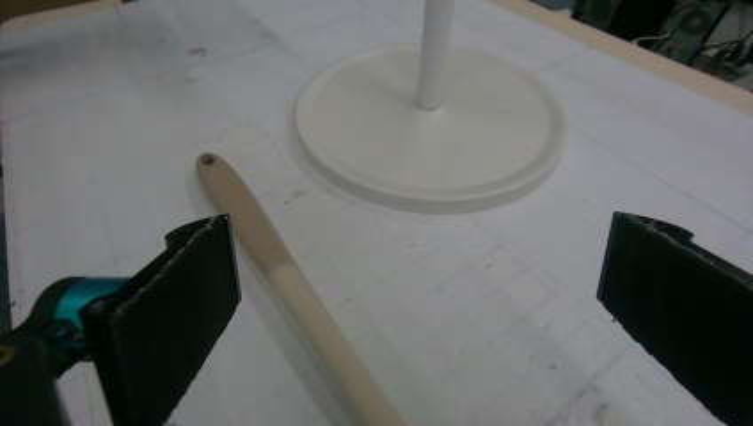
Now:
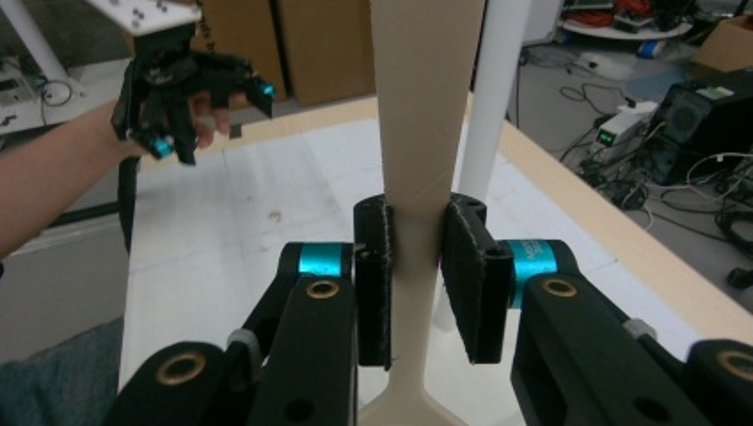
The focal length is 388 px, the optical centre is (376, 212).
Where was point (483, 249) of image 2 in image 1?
on the gripper
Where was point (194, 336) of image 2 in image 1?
[111, 164]
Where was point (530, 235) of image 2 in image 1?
[498, 38]
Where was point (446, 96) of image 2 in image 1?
moved
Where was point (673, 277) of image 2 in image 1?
[649, 55]
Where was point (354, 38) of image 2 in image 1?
out of view
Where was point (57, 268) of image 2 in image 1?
out of view
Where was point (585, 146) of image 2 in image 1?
hidden
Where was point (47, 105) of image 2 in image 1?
out of view
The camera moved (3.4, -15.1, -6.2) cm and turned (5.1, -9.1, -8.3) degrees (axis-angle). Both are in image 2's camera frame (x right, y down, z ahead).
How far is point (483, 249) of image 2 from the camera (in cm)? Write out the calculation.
Match in image 1: it moves with the camera, so can't triangulate
Depth by eye ≈ 7.2 cm
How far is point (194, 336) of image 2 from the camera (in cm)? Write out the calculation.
Match in image 1: (111, 164)
Lens distortion: small
With the camera's turn undone = (111, 164) rotated by (-5.1, 9.1, 8.3) degrees = (201, 171)
Parallax in y = 171 - 336 = -165 px
Pixels from centre = 171 - 212 = -41 px
Depth = (focal length × move down - pixels from centre × move ahead) / parallax = (388 × (-15.1) - (-41) × (-6.2)) / (-165) = (-5858.8 - 254.2) / (-165) = -6113 / (-165) = 37.0 cm
